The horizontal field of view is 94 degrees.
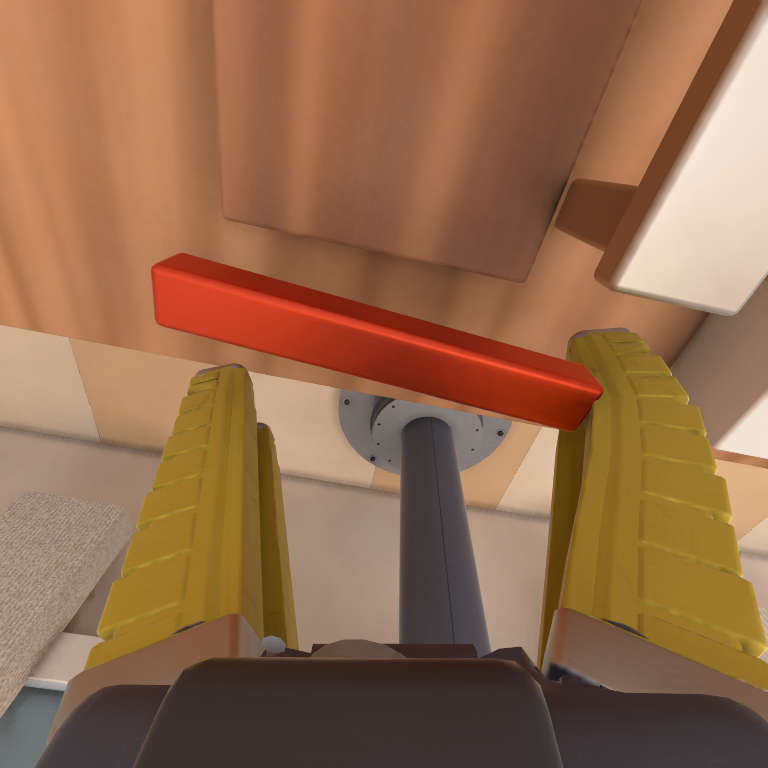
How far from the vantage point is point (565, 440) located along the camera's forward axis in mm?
124

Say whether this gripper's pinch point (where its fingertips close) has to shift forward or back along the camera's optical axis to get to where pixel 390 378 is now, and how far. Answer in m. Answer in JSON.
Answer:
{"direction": "back", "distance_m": 0.054}

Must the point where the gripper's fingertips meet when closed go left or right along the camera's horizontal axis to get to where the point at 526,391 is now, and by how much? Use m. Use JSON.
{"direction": "right", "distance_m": 0.028}

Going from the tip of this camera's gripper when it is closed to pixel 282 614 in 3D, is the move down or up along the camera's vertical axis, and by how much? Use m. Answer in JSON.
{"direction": "down", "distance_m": 0.053}

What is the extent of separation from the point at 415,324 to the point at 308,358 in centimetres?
2.9

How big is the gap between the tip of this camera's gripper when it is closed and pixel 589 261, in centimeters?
11.2

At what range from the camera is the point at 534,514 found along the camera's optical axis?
1385 mm

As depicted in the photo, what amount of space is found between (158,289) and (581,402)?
0.11 m

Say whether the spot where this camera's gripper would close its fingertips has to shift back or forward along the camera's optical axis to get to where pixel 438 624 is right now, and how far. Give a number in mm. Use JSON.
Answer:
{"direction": "forward", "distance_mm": 408}

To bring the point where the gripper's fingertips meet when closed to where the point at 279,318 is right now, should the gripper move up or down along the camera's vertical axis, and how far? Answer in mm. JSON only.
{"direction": "up", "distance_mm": 19}

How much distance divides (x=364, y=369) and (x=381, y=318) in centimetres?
1.4

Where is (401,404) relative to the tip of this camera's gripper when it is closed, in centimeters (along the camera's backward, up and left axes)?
(-82.7, -5.2, -3.8)

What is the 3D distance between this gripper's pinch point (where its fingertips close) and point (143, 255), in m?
0.15

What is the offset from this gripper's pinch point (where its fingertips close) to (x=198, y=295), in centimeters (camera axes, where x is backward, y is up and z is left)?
(6.3, 2.4, 5.2)

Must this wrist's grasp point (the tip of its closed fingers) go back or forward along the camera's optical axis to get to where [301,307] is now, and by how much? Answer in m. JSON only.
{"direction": "back", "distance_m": 0.062}

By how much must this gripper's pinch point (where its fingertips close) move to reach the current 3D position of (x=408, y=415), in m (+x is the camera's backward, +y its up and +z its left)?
(-0.846, -0.083, -0.059)

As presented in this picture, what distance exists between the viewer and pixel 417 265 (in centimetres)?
17.7

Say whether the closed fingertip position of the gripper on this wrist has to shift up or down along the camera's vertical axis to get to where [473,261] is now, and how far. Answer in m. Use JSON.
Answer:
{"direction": "up", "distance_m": 0.047}

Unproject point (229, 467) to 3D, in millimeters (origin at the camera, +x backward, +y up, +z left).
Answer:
(-91, -21, 39)

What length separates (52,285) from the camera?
191mm
